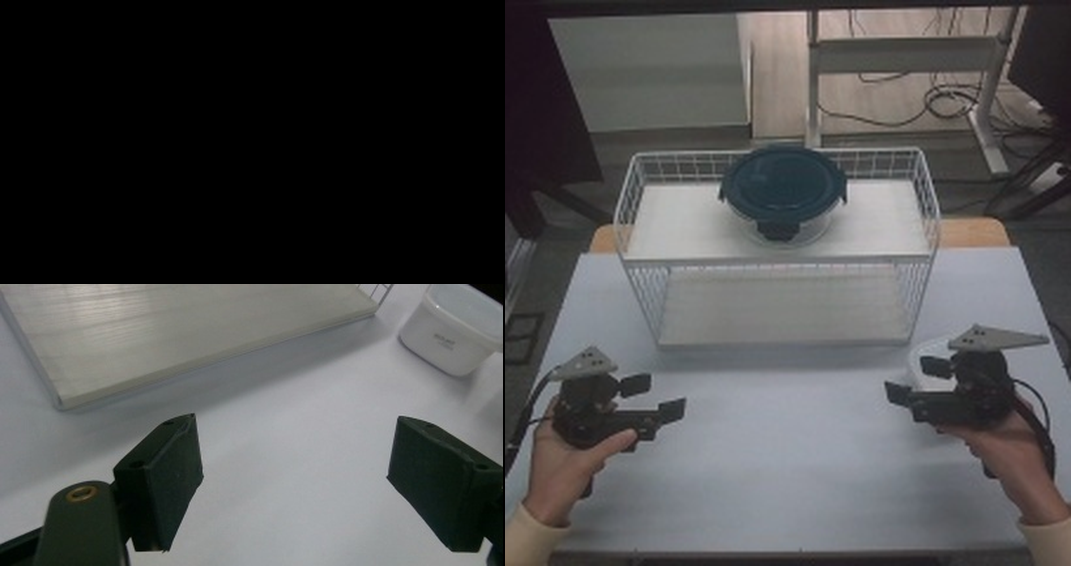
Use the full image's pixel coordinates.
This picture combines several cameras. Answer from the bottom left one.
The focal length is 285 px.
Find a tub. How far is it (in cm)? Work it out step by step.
Location: (458, 326)
Edge pixels: (419, 305), (494, 352)
Size in the image = sqrt((494 - 419)^2 + (352 - 305)^2) = 89 px
Real size: about 10.5 cm
Depth = focal length * real size / size in the image = 285 * 10.5 / 89 = 33.6 cm
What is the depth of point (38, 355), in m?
0.206
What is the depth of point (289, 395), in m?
0.275
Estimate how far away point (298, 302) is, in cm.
34.0
